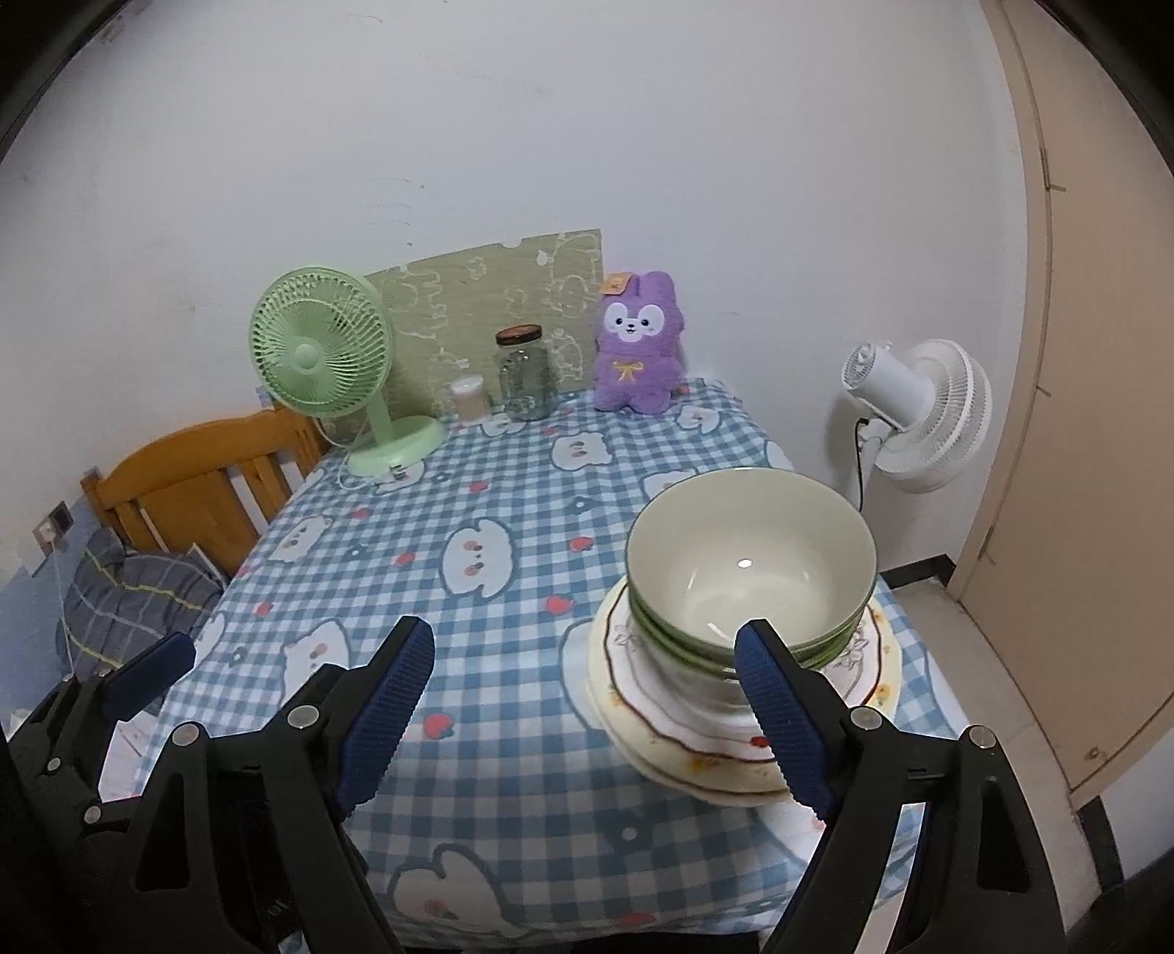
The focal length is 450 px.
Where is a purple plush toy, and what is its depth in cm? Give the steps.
Location: (642, 323)
Endpoints: (596, 341), (677, 343)
Apparent span = √((677 − 596)² + (343 − 341)²) = 81 px
True span ≈ 12.2 cm
Distance = focal length × true span / apparent span = 450 × 12.2 / 81 = 67.8 cm
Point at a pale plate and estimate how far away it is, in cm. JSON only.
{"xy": [711, 753], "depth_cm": 20.0}
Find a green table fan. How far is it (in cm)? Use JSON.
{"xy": [320, 329], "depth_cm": 45.7}
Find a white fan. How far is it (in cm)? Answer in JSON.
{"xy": [927, 398], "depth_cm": 58.2}
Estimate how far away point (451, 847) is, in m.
0.207
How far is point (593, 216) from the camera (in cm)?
61.0
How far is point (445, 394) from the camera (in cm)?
75.8
